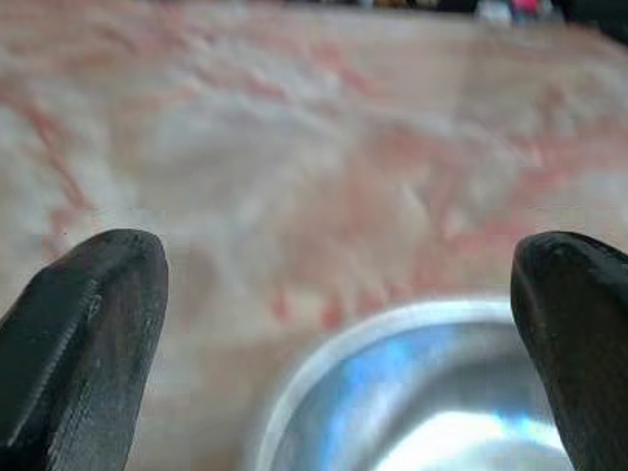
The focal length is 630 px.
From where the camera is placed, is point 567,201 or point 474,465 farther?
point 567,201

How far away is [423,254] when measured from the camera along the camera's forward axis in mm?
331

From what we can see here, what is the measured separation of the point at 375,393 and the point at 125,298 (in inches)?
5.11

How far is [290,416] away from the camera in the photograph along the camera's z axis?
172 mm

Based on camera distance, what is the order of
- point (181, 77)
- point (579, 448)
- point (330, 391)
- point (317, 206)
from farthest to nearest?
1. point (181, 77)
2. point (317, 206)
3. point (330, 391)
4. point (579, 448)

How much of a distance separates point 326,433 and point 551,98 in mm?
474

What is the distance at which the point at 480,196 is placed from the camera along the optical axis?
0.391 meters

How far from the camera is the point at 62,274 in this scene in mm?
77

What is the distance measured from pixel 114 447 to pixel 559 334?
0.062 metres

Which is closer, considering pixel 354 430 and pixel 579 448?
pixel 579 448

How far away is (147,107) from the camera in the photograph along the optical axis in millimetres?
462

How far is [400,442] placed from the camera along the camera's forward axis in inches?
7.86

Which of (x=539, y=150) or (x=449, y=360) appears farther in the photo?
(x=539, y=150)

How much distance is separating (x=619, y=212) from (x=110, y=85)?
38.3 centimetres

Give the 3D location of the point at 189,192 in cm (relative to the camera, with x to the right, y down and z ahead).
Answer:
(-7.4, -2.6, 36.3)

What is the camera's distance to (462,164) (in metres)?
0.427

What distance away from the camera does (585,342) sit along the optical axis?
0.267ft

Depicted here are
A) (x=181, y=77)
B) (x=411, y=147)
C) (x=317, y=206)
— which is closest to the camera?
(x=317, y=206)

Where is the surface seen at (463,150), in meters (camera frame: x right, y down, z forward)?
(0.107, -0.061, 0.447)

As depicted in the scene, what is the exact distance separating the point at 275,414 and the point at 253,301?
0.117m

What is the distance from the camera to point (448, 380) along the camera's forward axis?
210 millimetres

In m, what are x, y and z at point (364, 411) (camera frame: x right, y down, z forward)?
(0.015, 0.054, 0.193)

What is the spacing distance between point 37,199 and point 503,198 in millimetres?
277
